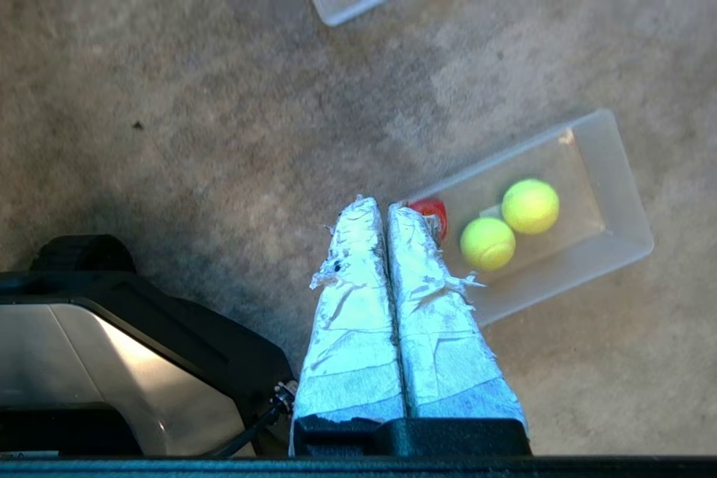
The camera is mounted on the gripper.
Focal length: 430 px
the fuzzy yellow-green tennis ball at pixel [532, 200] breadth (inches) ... 2.5
